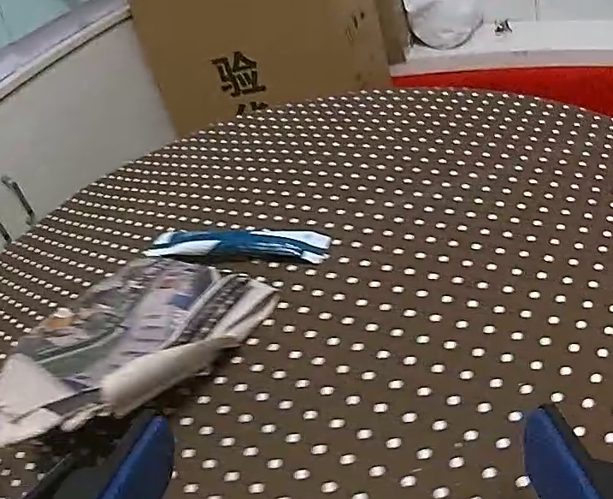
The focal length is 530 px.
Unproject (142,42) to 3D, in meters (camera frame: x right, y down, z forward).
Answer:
(-0.377, -0.470, 1.099)

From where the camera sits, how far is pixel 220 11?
996 mm

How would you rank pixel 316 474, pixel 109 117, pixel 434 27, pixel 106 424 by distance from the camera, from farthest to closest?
1. pixel 434 27
2. pixel 109 117
3. pixel 106 424
4. pixel 316 474

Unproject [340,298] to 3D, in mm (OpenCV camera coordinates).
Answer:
(15, 22, 238)

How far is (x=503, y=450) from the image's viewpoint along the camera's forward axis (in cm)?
15.7

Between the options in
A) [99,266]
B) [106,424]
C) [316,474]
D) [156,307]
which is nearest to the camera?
[316,474]

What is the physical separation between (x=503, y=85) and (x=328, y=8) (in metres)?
0.545

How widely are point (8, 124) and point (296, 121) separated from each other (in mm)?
690

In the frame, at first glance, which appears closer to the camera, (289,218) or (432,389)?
(432,389)

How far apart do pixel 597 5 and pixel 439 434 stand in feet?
5.244

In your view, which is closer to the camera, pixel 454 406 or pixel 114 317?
pixel 454 406

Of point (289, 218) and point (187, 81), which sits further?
point (187, 81)

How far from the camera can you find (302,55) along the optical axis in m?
1.020

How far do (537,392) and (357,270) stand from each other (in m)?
0.106

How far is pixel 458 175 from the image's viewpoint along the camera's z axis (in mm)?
288

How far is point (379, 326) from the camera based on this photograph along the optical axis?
21.7cm

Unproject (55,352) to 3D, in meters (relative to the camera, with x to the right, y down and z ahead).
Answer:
(-0.114, 0.045, 0.217)

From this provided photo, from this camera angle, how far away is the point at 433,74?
51.52 inches

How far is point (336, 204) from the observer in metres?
0.299

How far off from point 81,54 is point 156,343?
960 mm

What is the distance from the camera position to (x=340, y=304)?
234 millimetres

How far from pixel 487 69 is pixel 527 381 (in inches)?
49.08

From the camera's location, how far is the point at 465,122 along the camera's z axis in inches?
13.15
